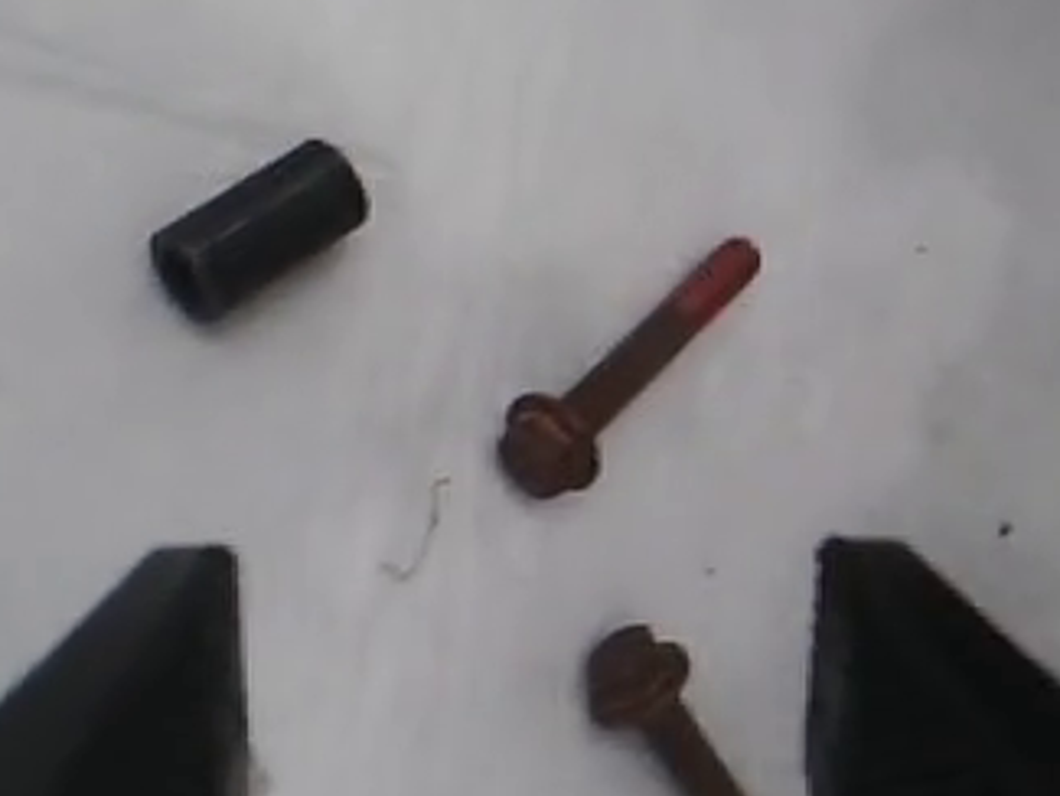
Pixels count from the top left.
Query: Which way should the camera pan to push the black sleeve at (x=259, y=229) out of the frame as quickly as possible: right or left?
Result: right
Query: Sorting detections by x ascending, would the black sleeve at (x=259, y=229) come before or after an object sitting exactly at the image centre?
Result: before
